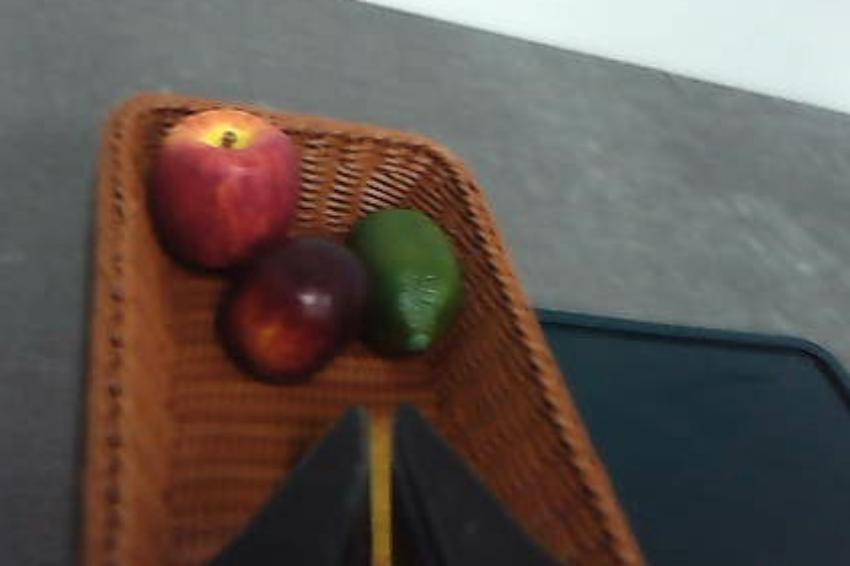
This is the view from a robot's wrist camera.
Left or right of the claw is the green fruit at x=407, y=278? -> right
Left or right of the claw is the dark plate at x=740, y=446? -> right
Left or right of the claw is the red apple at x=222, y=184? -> left
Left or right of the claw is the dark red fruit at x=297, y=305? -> left
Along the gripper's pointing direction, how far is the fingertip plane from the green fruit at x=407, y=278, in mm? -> 276 millimetres
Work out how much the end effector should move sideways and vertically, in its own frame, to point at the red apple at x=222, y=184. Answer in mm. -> left by 72 millimetres / down by 59 millimetres
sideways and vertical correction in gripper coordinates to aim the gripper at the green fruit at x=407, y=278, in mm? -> right by 11 millimetres / down by 104 millimetres
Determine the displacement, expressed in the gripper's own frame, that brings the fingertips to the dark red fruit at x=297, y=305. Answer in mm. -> left by 36 millimetres / down by 96 millimetres / forward by 234 millimetres
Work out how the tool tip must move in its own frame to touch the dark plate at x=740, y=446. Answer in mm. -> right by 192 millimetres / down by 221 millimetres / forward by 315 millimetres
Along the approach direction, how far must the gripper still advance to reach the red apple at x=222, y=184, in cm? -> 27.8 centimetres
